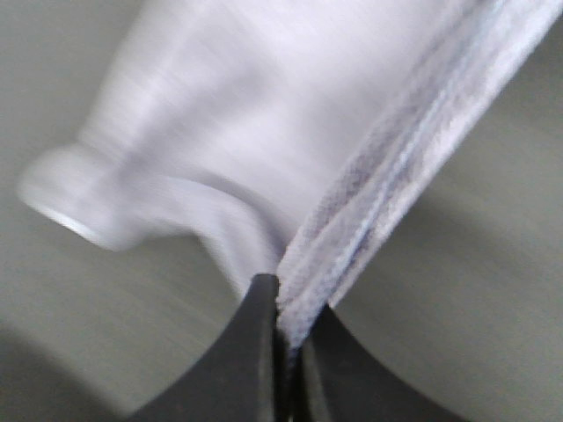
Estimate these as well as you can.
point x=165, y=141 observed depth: 0.266 m.
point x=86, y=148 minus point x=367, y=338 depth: 0.054 m.
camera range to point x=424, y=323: 0.225 m.
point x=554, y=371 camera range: 0.207 m.
